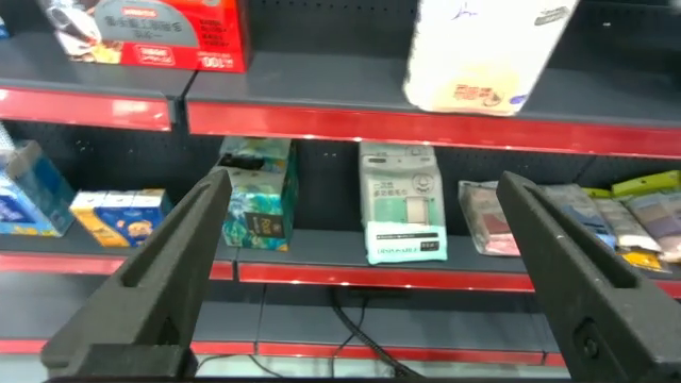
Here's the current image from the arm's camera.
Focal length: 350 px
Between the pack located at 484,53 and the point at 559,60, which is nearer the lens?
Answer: The pack located at 484,53.
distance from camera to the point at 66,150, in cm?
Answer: 76.5 cm.
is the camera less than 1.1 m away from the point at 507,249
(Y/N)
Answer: Y.
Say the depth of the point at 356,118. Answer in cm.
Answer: 43.9 cm.
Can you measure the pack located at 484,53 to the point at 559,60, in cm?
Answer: 26.0 cm.
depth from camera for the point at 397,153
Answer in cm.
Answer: 74.7 cm.
